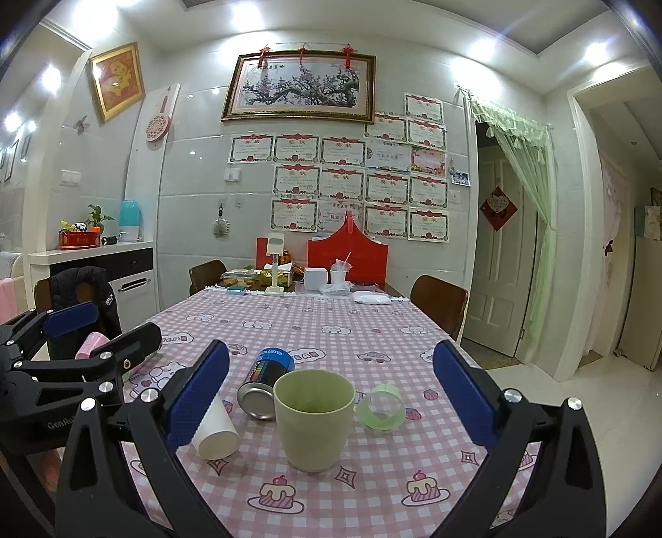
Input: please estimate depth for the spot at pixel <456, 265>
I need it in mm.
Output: 1532
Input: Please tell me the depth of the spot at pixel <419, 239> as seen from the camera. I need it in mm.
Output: 1503
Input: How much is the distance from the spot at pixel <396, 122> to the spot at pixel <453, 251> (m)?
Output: 0.907
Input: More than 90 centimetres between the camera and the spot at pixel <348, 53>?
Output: Yes.
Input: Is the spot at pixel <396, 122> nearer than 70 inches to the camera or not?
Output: Yes.
